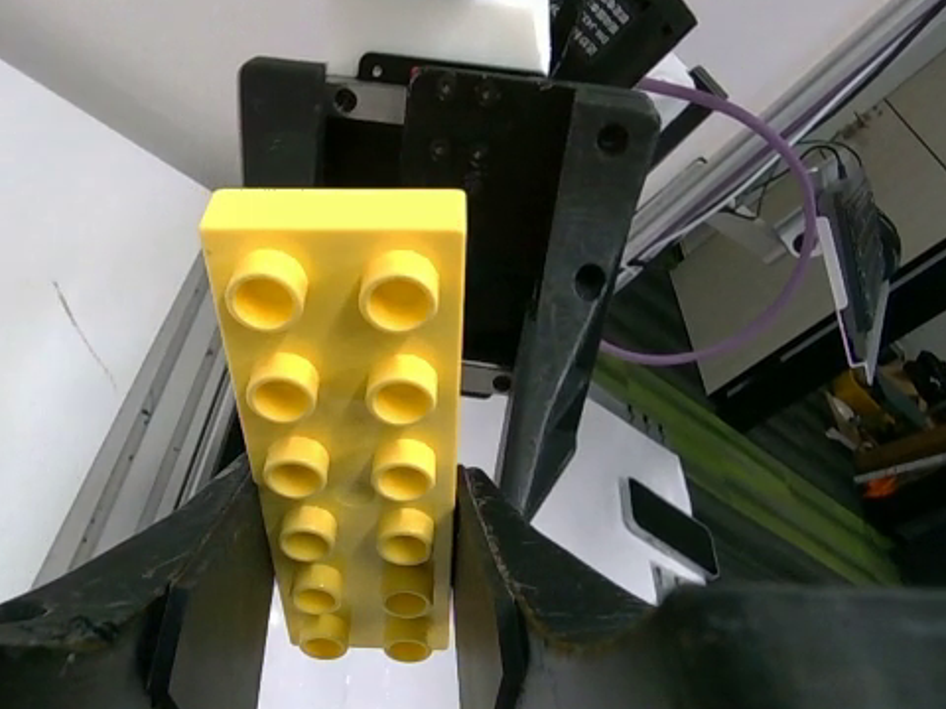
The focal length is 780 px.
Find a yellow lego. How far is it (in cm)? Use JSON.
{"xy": [336, 284], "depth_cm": 10.3}
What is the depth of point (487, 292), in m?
0.22
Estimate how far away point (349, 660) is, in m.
0.55
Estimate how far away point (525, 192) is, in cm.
20.0
